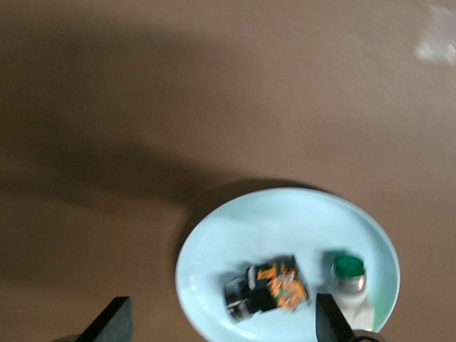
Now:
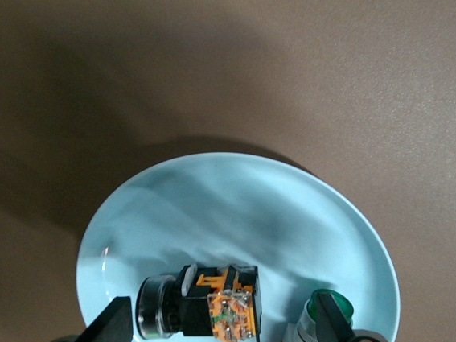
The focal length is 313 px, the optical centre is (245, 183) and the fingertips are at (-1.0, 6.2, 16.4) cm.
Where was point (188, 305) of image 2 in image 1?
[258, 292]
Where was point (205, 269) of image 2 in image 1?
[260, 267]
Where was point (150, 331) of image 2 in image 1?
[239, 317]
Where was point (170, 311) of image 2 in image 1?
[247, 300]
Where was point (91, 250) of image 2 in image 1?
[182, 278]
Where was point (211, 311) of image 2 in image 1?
[272, 293]
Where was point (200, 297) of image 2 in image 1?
[263, 287]
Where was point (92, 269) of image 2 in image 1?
[187, 289]
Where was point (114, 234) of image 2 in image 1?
[193, 263]
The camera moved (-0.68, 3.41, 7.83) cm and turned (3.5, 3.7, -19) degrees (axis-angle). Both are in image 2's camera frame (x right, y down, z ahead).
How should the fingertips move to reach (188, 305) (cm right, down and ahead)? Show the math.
Match in image 1: (258, 292)
Lens distortion: small
Without the rotation = (258, 292) rotated by (-3.5, -3.7, 19) degrees = (198, 309)
Parallax in x = 198 - 188 = 10 px
Pixels from centre = 198 - 245 = -47 px
Depth = (focal length * move right - pixels from centre * move ahead) / parallax = (313 * (-0.68) - (-47) * 7.83) / 10 = (-212.84 - (-368.01)) / 10 = 155.17 / 10 = 15.5 cm
Right of the camera = (x - centre x) * depth / focal length = (188 - 245) * 15.5 / 313 = -2.8 cm
Down from the camera = (y - centre y) * depth / focal length = (305 - 183) * 15.5 / 313 = 6.0 cm
Offset = (right, down, depth) - fingertips = (-2.8, 6.0, 15.5) - (-1.0, 6.2, 16.4) = (-1.8, -0.2, -0.9) cm
Between the fingers? yes
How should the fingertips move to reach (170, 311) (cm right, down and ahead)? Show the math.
Match in image 1: (247, 300)
Lens distortion: small, but there's too little parallax to triangulate reliably
Estimated depth ≈ 16.6 cm
Right of the camera = (x - centre x) * depth / focal length = (170 - 245) * 16.6 / 313 = -4.0 cm
Down from the camera = (y - centre y) * depth / focal length = (311 - 183) * 16.6 / 313 = 6.8 cm
Offset = (right, down, depth) - fingertips = (-4.0, 6.8, 16.6) - (-1.0, 6.2, 16.4) = (-3.0, 0.6, 0.2) cm
Between the fingers? maybe
